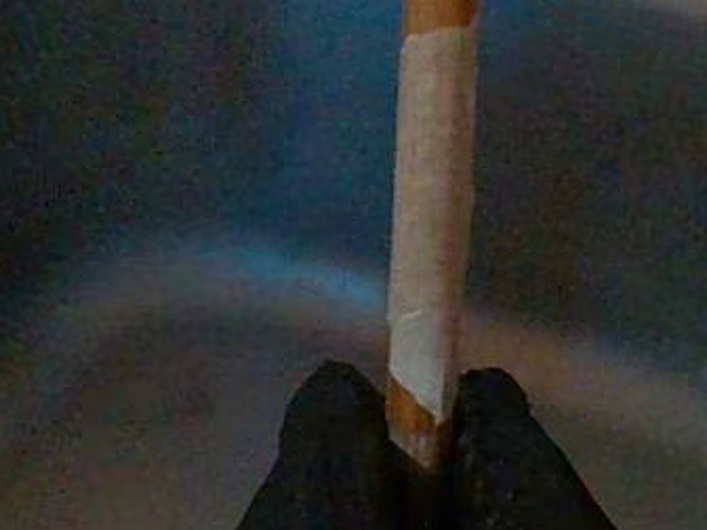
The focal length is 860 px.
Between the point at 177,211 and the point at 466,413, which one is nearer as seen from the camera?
the point at 466,413

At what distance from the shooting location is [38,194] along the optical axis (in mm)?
300

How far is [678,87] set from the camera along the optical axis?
28.6cm

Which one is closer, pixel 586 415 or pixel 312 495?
pixel 312 495

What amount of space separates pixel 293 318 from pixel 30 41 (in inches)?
5.72

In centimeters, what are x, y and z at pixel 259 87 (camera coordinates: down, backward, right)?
(-6.4, -31.3, -3.4)

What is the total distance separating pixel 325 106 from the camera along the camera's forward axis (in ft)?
1.038

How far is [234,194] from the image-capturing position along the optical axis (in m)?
0.338

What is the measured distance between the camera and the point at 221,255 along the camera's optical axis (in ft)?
1.150

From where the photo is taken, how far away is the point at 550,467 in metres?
0.074

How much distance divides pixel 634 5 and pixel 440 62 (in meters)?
0.219

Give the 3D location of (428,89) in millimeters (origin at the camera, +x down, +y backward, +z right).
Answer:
(-17, -85, 7)

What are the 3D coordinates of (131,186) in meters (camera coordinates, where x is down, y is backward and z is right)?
(-0.029, -0.322, -0.084)

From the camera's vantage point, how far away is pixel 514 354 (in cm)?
35.3

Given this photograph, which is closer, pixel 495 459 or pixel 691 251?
pixel 495 459

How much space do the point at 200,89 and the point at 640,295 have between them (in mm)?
186

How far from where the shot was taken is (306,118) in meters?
0.320

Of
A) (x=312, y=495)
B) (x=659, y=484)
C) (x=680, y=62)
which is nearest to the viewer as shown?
(x=312, y=495)

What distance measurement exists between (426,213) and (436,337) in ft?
0.040

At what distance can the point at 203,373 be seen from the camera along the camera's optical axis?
0.335 meters

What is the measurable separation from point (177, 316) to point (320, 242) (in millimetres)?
66

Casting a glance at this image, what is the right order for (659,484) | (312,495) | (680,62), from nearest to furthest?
(312,495), (680,62), (659,484)

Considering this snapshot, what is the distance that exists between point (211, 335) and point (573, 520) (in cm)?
28.9
